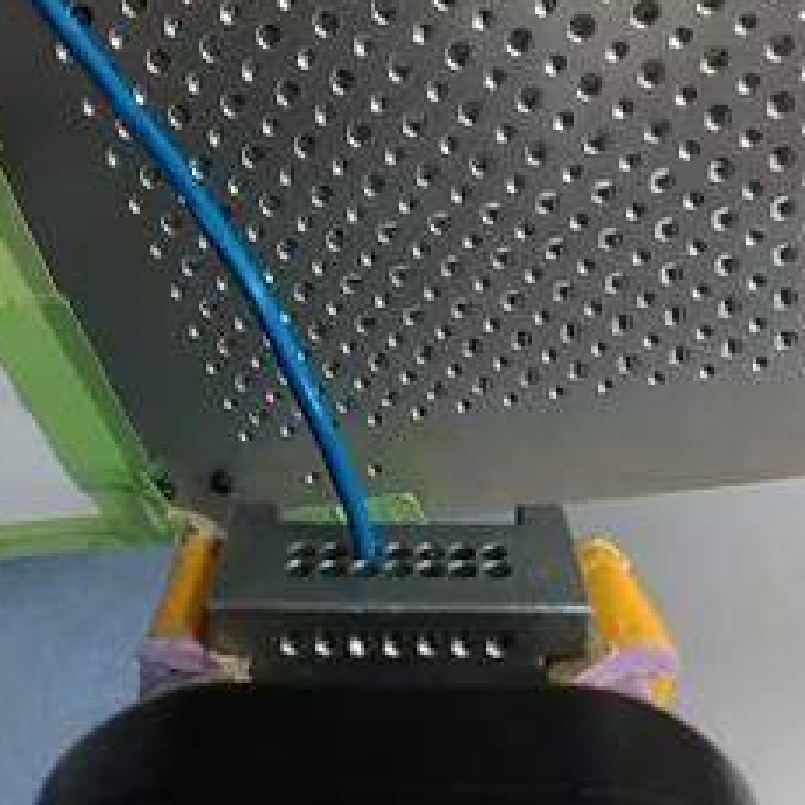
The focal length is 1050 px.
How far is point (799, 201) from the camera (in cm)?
37.5
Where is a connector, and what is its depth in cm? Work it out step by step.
Pixel: (400, 586)
Edges: (208, 591), (589, 596)
Size in the image = sqrt((589 - 208)^2 + (596 - 591)^2) = 381 px
Real size ≈ 4.5 cm
Depth = focal length * real size / size in the image = 1050 * 4.5 / 381 = 12.4 cm
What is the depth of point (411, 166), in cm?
37.8
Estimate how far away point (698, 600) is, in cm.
80.0
